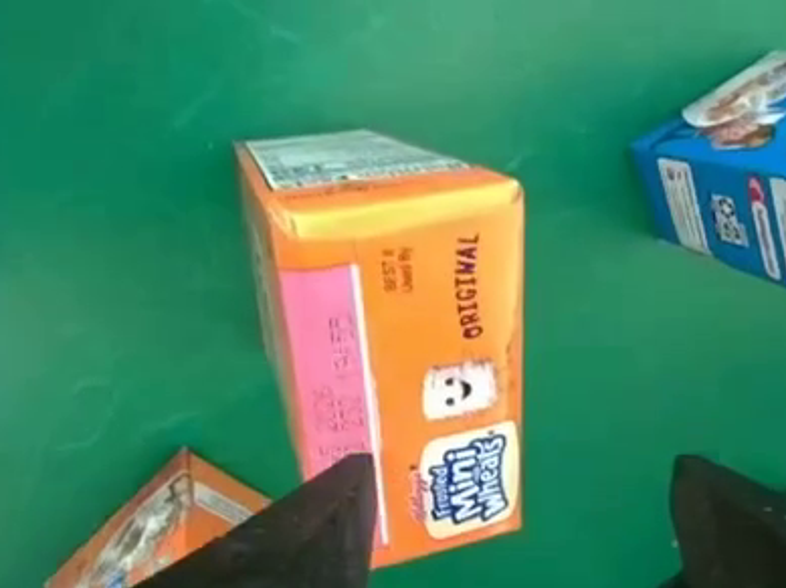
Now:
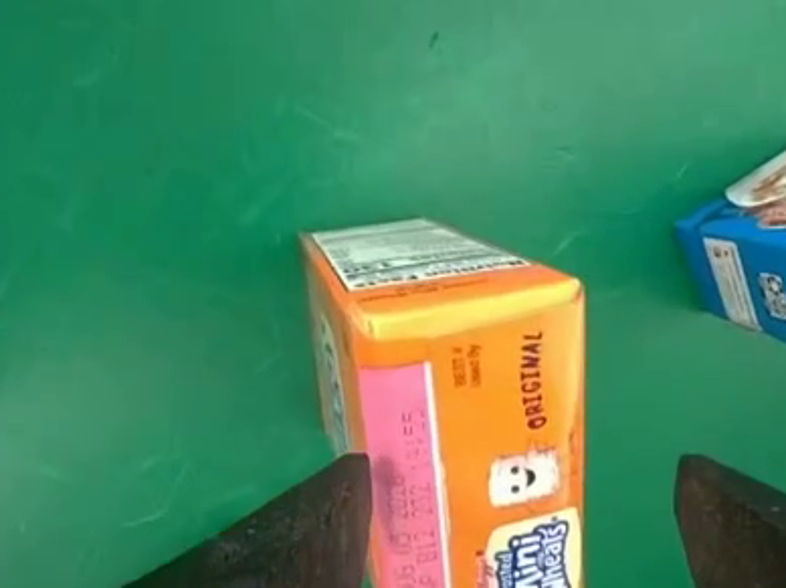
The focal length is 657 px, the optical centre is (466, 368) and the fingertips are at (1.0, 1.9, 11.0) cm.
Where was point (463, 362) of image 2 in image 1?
[394, 266]
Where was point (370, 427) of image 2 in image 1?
[295, 333]
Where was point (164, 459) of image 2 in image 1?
[96, 382]
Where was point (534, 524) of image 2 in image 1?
[470, 438]
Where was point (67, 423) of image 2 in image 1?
out of view
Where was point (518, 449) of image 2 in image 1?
[453, 360]
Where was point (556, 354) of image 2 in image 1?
[493, 260]
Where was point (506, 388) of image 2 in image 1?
[439, 295]
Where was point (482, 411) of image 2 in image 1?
[415, 318]
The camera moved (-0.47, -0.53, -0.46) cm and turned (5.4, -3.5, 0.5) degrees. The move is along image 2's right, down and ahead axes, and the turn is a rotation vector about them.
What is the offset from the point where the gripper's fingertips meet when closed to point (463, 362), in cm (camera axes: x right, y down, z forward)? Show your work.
Same point in image 1: (394, 266)
Lens distortion: small
Without the rotation = (394, 266) rotated by (-5.4, 3.5, -0.5) degrees = (434, 329)
Shift in y = 329 - 362 = -33 px
Pixels from centre = 329 - 368 = -39 px
Depth = (focal length · move down - pixels from centre · move ahead) / shift = (657 · (-0.53) - (-39) · (-0.46)) / (-33) = (-348.21 - 17.94) / (-33) = -366.15 / (-33) = 11.1 cm
Right of the camera = (x - centre x) · depth / focal length = (463 - 466) · 11.1 / 657 = -0.1 cm
Down from the camera = (y - centre y) · depth / focal length = (362 - 368) · 11.1 / 657 = -0.1 cm
From the fingertips = (right, down, depth) - fingertips = (-0.1, -0.1, 11.1) - (1.0, 1.9, 11.0) = (-1.1, -2.0, 0.1) cm
Is that point where the fingertips would close? no
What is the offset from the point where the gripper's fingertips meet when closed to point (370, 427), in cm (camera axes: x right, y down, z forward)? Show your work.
Same point in image 1: (295, 333)
Lens distortion: small
Without the rotation = (295, 333) rotated by (-5.4, 3.5, -0.5) degrees = (337, 396)
Shift in x = 337 - 370 = -33 px
Pixels from centre = 337 - 466 = -129 px
Depth = (focal length · move right - pixels from centre · move ahead) / shift = (657 · (-0.47) - (-129) · (-0.46)) / (-33) = (-308.79 - 59.34) / (-33) = -368.13 / (-33) = 11.2 cm
Right of the camera = (x - centre x) · depth / focal length = (370 - 466) · 11.2 / 657 = -1.6 cm
Down from the camera = (y - centre y) · depth / focal length = (427 - 368) · 11.2 / 657 = 1.0 cm
From the fingertips = (right, down, depth) - fingertips = (-1.6, 1.0, 11.2) - (1.0, 1.9, 11.0) = (-2.6, -0.9, 0.2) cm
Is that point where the fingertips would close? maybe
